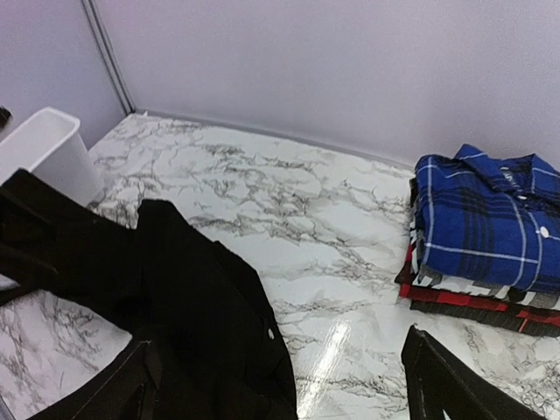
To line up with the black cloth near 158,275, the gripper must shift left.
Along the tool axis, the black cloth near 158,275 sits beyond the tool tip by 0.21 m.
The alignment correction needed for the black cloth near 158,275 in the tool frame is 0.14 m left and 0.13 m down.
